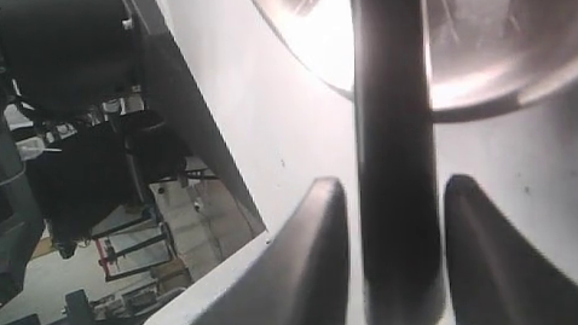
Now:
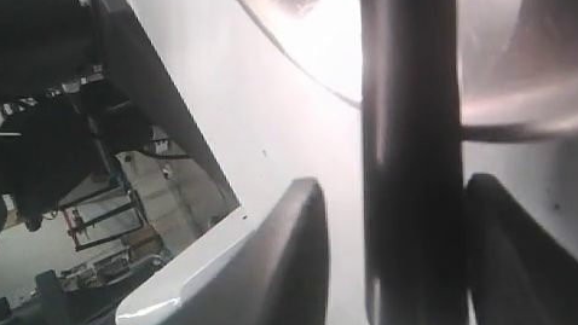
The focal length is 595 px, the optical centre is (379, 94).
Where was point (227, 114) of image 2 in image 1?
[252, 128]
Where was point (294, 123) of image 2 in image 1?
[309, 133]
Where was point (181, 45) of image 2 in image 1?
[214, 65]
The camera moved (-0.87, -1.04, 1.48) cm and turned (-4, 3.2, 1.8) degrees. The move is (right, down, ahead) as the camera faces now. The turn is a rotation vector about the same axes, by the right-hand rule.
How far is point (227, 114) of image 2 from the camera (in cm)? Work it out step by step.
Match in image 1: (252, 128)
Lens distortion: small
With the camera's turn undone = (252, 128) rotated by (4, -3.2, -1.8) degrees = (218, 91)
Disparity in y = 91 - 114 = -23 px
Pixels from centre = 91 - 94 = -3 px
Depth = (focal length * move down - pixels from centre * move ahead) / disparity = (595 * (-1.04) - (-3) * 1.48) / (-23) = (-618.8 - (-4.44)) / (-23) = -614.36 / (-23) = 26.7 cm
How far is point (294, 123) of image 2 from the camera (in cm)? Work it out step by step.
Match in image 1: (309, 133)
Lens distortion: small
With the camera's turn undone = (309, 133) rotated by (4, -3.2, -1.8) degrees = (276, 94)
Disparity in y = 94 - 123 = -29 px
Pixels from centre = 94 - 94 = 0 px
Depth = (focal length * move down - pixels from centre * move ahead) / disparity = (595 * (-1.04) - 0 * 1.48) / (-29) = (-618.8 - 0) / (-29) = -618.8 / (-29) = 21.3 cm
